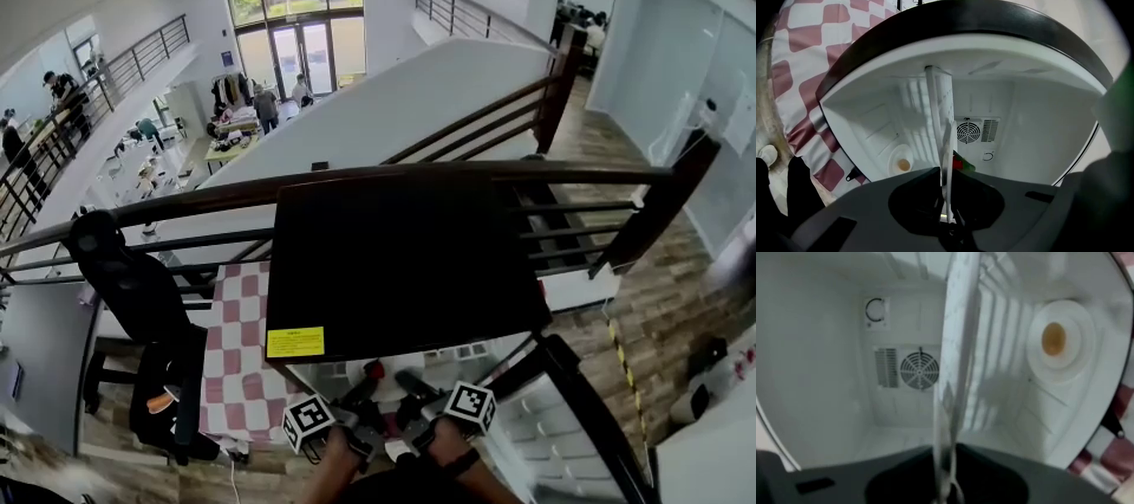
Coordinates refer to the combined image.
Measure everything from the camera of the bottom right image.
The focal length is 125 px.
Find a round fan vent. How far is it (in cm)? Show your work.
Position in the image: (919, 367)
Edge pixels: (906, 383), (932, 356)
Apparent span = √((932 - 906)² + (383 - 356)²) = 37 px
Actual span ≈ 8.0 cm
Depth = focal length × actual span / apparent span = 125 × 8.0 / 37 = 27.0 cm
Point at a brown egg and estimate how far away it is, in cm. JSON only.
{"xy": [1057, 339], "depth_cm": 16.2}
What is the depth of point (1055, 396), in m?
0.18
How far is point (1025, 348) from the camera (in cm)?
26.4
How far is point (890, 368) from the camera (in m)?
0.26
